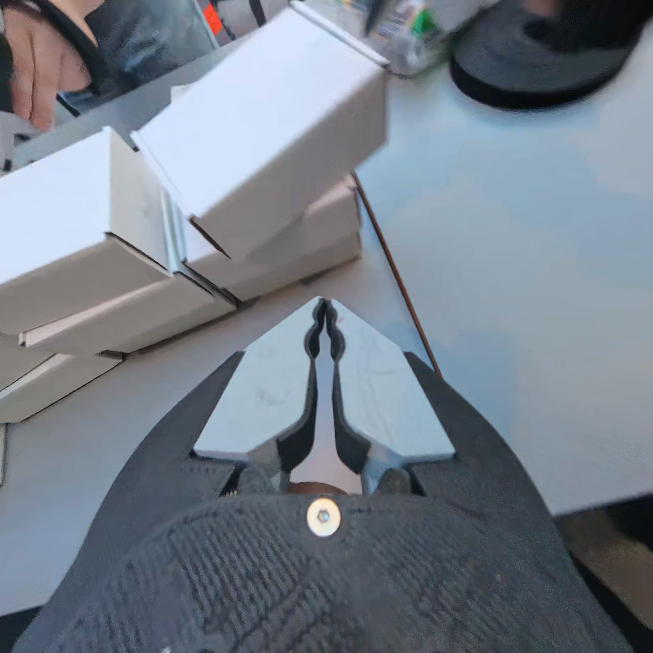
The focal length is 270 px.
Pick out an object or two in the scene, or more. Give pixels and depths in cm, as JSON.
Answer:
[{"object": "black disc", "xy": [537, 60], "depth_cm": 30.1}, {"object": "grey table", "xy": [494, 247], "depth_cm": 27.3}]

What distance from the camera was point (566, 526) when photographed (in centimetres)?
76.2

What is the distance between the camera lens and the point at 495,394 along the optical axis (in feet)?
0.78

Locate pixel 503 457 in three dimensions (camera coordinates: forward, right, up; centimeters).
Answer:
(6.4, 4.1, -3.0)

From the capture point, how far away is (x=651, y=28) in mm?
305

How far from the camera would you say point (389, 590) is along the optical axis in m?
0.04

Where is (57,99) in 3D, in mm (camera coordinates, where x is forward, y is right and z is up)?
(695, -682, 577)

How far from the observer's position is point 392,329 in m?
0.28

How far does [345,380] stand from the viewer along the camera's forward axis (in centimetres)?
8.4

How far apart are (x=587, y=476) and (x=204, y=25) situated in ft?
3.35

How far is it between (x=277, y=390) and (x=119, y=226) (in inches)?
7.20

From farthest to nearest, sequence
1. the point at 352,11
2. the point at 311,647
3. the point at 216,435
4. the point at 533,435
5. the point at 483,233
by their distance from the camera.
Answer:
the point at 352,11 → the point at 483,233 → the point at 533,435 → the point at 216,435 → the point at 311,647

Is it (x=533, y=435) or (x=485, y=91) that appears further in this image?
(x=485, y=91)

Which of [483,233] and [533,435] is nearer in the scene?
[533,435]

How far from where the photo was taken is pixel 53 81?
28.7 cm

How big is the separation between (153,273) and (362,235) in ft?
0.71

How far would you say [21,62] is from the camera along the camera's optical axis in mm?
262

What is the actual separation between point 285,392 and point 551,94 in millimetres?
419
